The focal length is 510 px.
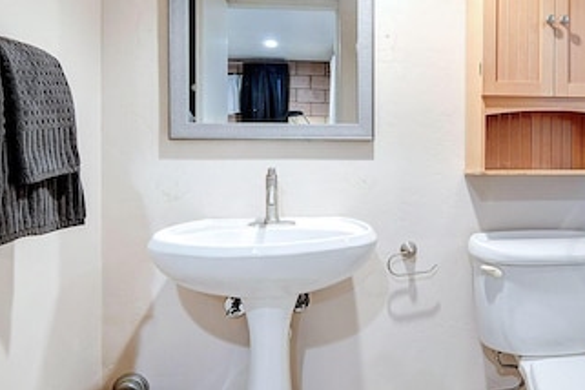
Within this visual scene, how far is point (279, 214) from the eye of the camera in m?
1.76

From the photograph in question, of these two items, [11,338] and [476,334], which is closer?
[11,338]

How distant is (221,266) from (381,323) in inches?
29.6

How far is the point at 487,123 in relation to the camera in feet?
5.59

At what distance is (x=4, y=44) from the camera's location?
1.14m

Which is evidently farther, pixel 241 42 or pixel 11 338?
pixel 241 42

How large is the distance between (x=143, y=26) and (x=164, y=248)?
0.83 metres

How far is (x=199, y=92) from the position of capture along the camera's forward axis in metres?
1.78

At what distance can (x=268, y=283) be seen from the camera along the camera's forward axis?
131cm

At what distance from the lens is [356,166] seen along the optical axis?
1.77m

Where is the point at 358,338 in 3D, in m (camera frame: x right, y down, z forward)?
(0.24, 0.50, 1.80)

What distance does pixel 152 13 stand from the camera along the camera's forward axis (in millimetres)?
1792

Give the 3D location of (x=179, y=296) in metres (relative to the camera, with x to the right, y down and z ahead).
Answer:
(-0.36, 0.34, 1.83)

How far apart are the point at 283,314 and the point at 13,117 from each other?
2.58ft

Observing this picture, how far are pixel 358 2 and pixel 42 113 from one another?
1.01 metres

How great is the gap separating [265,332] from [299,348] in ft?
1.22

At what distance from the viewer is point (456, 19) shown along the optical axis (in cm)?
172

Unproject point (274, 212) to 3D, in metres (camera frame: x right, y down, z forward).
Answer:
(-0.04, 0.06, 1.69)

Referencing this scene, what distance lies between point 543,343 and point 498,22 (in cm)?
103

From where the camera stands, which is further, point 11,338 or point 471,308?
point 471,308

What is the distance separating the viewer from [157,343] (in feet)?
6.02
